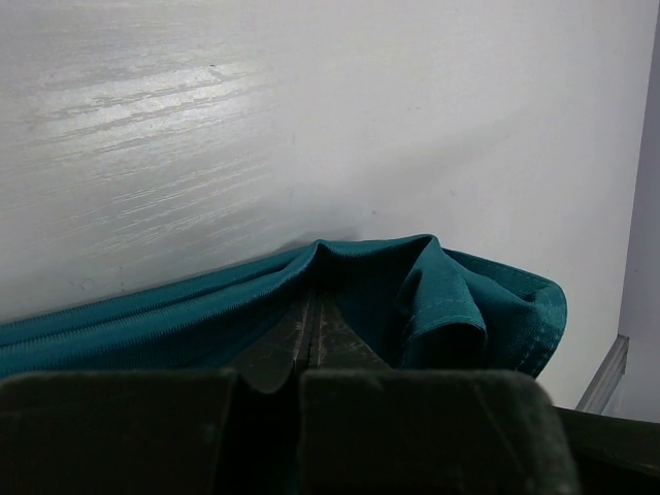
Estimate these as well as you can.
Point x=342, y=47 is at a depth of 14 cm.
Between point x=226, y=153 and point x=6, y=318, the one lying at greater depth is point x=226, y=153.
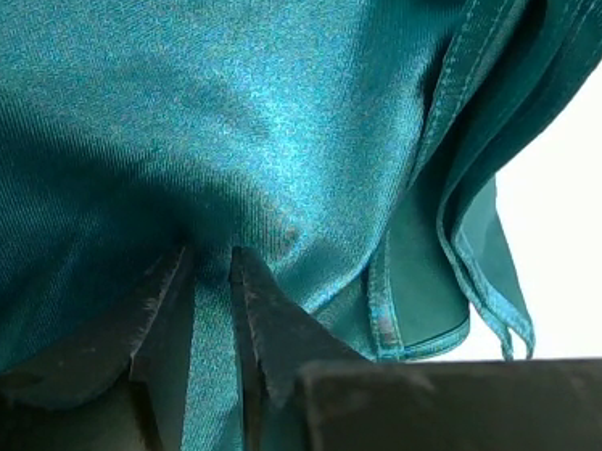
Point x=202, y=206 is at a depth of 14 cm.
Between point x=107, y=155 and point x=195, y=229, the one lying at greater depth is point x=195, y=229.
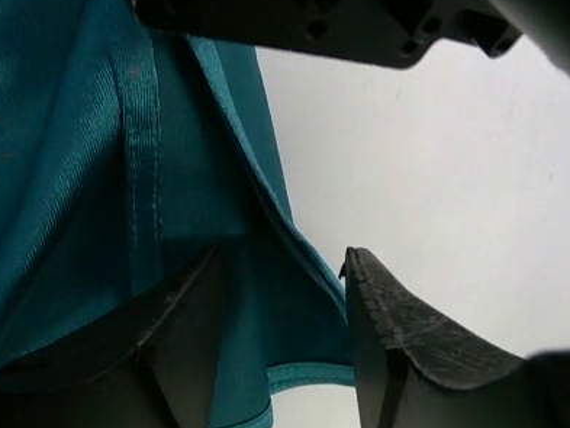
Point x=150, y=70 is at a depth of 14 cm.
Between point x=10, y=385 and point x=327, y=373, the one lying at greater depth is point x=327, y=373.
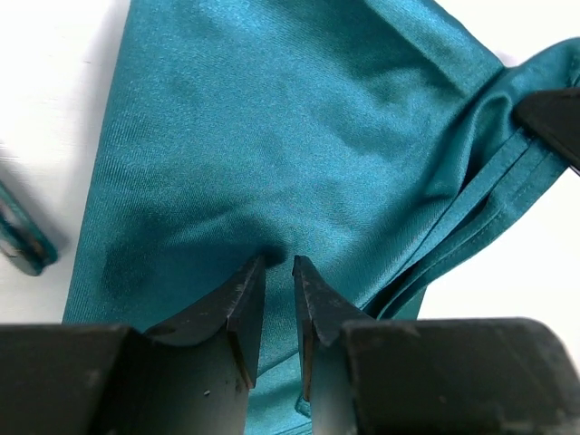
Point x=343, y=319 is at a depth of 8 cm.
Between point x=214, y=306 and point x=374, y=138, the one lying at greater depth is point x=374, y=138.
